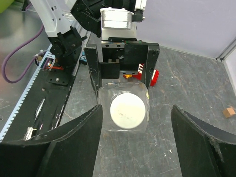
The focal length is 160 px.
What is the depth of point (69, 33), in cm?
47.8
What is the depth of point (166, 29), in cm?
80.1
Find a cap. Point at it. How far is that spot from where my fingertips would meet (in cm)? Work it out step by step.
Where the fingertips would meet: at (136, 106), depth ~ 15.0 cm
Cap: at (128, 110), depth ~ 17.6 cm
Ahead = object depth - fingertip depth = 17.6 - 15.0 = 2.6 cm
Right of the fingertips ~ -1.0 cm
Down from the fingertips ~ 0.7 cm
Total distance = sqrt(ahead**2 + right**2 + down**2) = sqrt(2.6**2 + (-1.0)**2 + 0.7**2) = 2.9 cm
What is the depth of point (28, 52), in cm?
57.1
